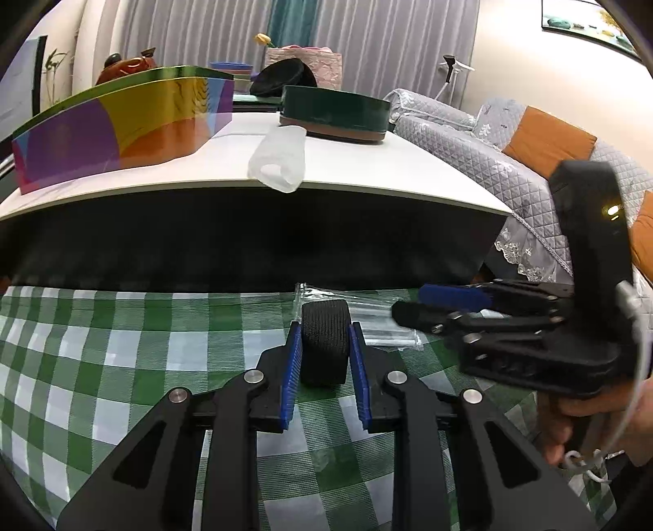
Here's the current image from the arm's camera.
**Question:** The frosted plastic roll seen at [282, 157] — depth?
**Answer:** 14.8 cm

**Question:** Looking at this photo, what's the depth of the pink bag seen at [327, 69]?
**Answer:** 52.8 cm

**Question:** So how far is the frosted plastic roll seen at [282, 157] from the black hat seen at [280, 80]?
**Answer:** 44.5 cm

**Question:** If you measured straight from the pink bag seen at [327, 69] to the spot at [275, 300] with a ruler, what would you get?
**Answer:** 65.2 cm

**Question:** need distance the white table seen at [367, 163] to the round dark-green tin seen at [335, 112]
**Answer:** 9.5 cm

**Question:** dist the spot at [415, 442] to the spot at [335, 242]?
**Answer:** 14.4 cm

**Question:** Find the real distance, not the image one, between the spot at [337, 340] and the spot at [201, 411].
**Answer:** 7.2 cm

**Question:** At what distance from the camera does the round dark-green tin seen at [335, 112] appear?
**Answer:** 23.9 cm

